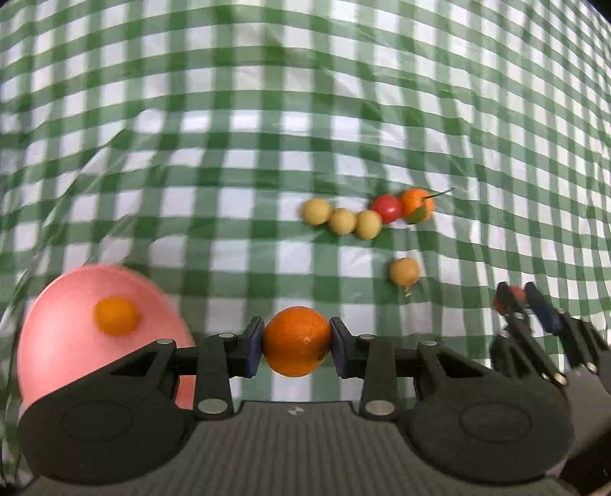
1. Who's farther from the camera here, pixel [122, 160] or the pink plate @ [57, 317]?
pixel [122, 160]
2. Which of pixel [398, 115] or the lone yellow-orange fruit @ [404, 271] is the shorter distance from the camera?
the lone yellow-orange fruit @ [404, 271]
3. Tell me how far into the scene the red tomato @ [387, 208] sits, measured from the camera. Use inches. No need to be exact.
10 inches
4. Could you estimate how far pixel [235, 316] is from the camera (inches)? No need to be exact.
9 inches
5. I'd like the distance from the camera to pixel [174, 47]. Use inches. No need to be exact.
10 inches
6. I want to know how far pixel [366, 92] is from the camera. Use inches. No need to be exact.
12 inches
